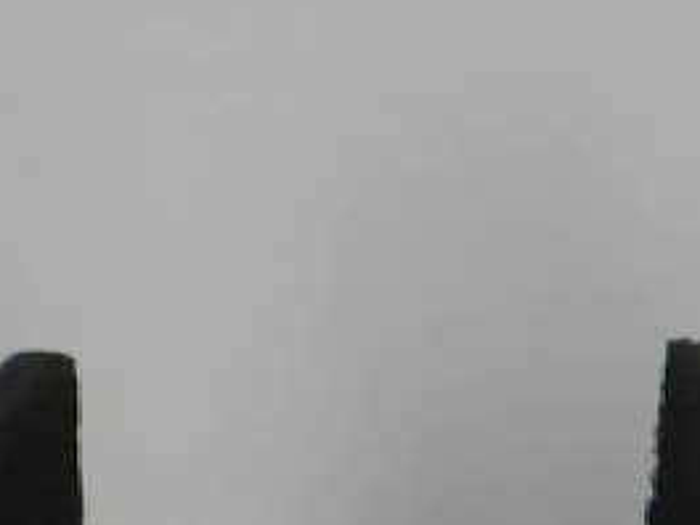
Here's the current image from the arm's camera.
Range to the point at (449, 414) (cm)? -> Approximately 38.3cm.
The point at (189, 165) — depth (cm)? -> 43.1cm or so.
what is distance of the point at (497, 444) to the camera
Give it in cm. -> It's 37.8cm away.
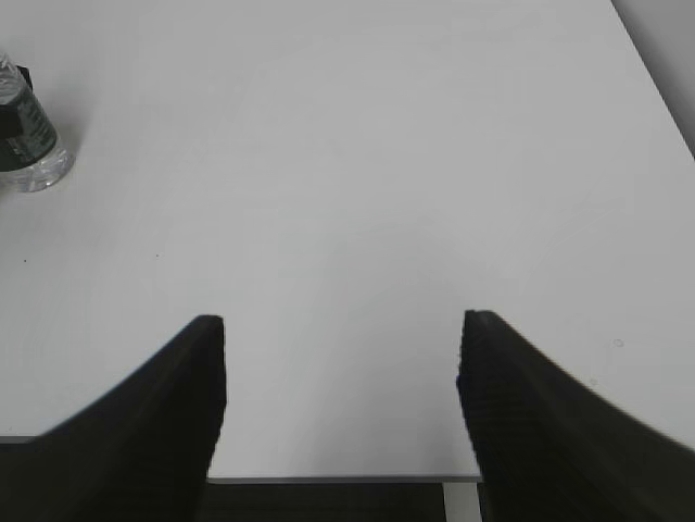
Range to the point at (487, 169) (cm)? -> Approximately 47.7cm.
The point at (242, 54) — depth (cm)? -> 56.9cm or so.
what is distance of the point at (523, 145) to the camera
Give it in cm. -> It's 49.5cm away.
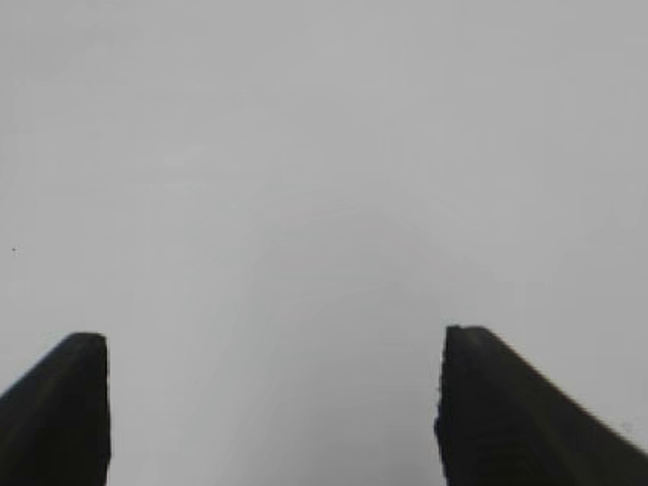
Range to the point at (524, 430) (cm)? -> Approximately 8.9cm.
The point at (324, 164) — depth (cm)? -> 45.8cm or so.
what is distance of the point at (118, 252) to the camera
Give it in cm. -> It's 41.4cm away.
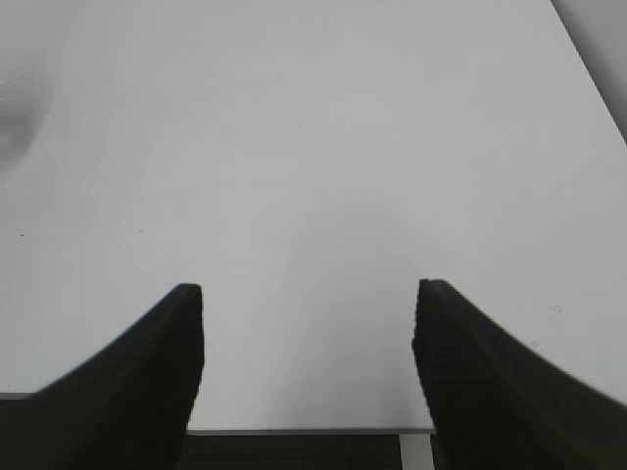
Range to the point at (225, 138) (cm)? -> Approximately 48.5cm.
The point at (439, 51) — depth (cm)? -> 56.9cm or so.
what is distance of the point at (458, 107) to the camera
Give it in cm. -> It's 51.5cm away.
